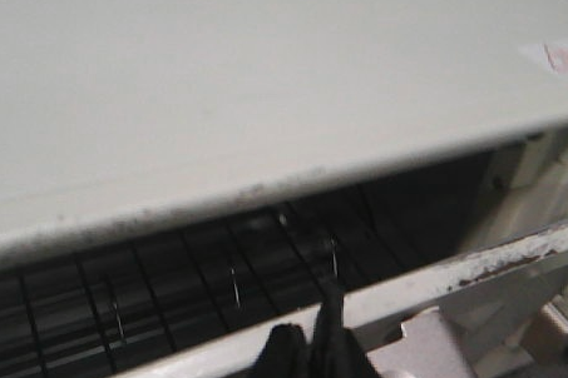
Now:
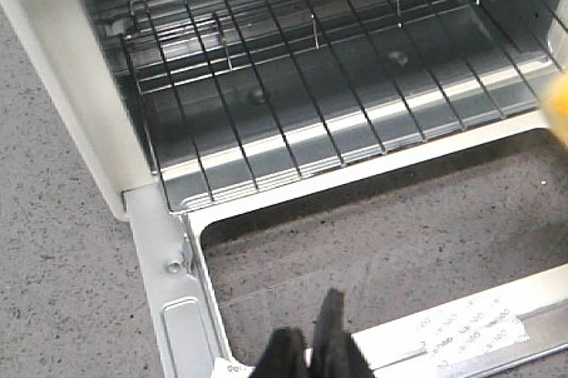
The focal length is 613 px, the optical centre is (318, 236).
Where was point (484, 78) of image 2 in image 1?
out of view
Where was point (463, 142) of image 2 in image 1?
out of view
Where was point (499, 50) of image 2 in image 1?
hidden
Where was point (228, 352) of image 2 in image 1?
out of view
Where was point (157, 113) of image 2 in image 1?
out of view
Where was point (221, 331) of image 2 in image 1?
out of view
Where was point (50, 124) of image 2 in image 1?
out of view
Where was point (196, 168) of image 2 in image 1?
out of view
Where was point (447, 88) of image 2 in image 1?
out of view
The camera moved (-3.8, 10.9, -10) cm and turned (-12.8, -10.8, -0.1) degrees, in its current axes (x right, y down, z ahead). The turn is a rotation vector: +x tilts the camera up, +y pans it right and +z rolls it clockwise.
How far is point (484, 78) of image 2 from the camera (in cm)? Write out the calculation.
Match in image 1: out of view, so can't triangulate
Depth ≈ 38.6 cm
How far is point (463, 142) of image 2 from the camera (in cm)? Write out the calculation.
Match in image 1: out of view, so can't triangulate
Depth ≈ 36.2 cm
